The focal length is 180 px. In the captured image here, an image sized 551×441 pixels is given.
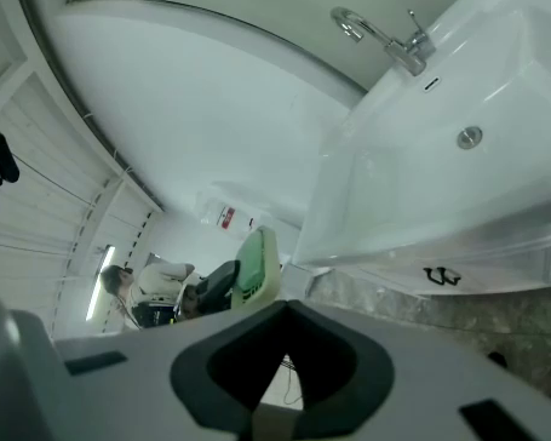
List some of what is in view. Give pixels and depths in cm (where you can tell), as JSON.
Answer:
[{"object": "soap dish", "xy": [256, 263], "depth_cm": 22.3}, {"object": "sink", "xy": [498, 120]}]

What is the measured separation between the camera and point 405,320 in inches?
32.06

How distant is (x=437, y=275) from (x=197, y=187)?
213.2 cm

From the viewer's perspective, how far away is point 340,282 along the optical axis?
1.496 m

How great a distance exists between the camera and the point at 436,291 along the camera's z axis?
545mm

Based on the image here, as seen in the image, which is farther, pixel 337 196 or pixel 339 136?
pixel 339 136

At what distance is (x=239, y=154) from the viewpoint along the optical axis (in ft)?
3.544

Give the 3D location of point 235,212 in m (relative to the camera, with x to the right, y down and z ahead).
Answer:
(-0.391, -0.075, 1.764)

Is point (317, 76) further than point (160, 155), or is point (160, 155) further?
point (160, 155)

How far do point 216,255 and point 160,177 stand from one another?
2.118 metres

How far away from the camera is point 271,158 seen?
99.4cm

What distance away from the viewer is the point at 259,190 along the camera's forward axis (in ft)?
4.825

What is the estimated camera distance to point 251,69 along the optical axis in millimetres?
528

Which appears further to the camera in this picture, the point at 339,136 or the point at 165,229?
the point at 165,229

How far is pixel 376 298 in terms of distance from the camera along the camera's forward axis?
3.534 ft

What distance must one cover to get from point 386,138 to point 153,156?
6.731 feet

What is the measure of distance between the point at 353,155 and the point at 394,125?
16.0 centimetres

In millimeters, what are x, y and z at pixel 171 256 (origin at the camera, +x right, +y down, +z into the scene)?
(-2558, 896, 4149)
